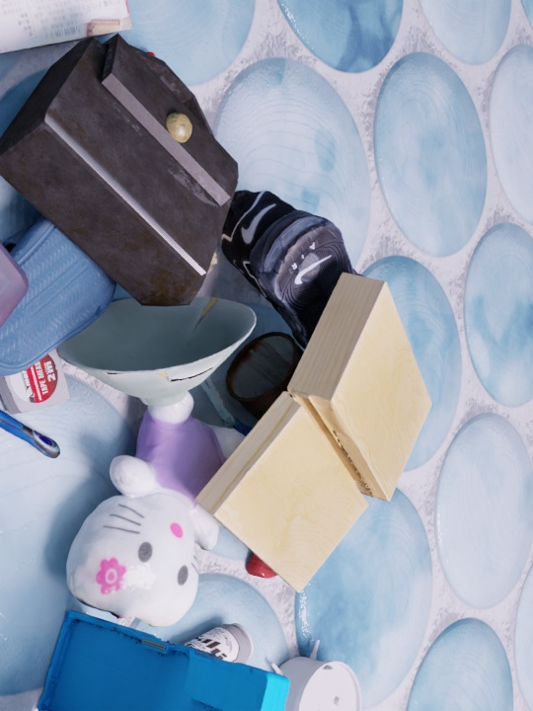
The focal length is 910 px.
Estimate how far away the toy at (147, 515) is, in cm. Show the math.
Edges: (189, 394), (106, 619)
True span across the line of sight ~ 21.6 cm
Span in the image = sqrt((189 - 106)**2 + (619 - 394)**2) = 240 px
Depth = focal length * true span / span in the image = 910 * 21.6 / 240 = 81.9 cm
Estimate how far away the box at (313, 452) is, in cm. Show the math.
Edges: (386, 283), (226, 529)
True span across the line of sight ~ 28.1 cm
Span in the image = sqrt((386 - 226)**2 + (529 - 283)**2) = 293 px
Depth = focal length * true span / span in the image = 910 * 28.1 / 293 = 87.3 cm
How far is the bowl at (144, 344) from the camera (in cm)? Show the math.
Edges: (58, 353), (256, 316)
True span across the line of sight ~ 17.3 cm
Span in the image = sqrt((256 - 58)**2 + (353 - 316)**2) = 201 px
Depth = focal length * true span / span in the image = 910 * 17.3 / 201 = 78.3 cm
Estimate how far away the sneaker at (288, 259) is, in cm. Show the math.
Edges: (236, 191), (327, 303)
True span across the line of sight ~ 14.7 cm
Span in the image = sqrt((327 - 236)**2 + (303 - 191)**2) = 144 px
Depth = focal length * true span / span in the image = 910 * 14.7 / 144 = 92.9 cm
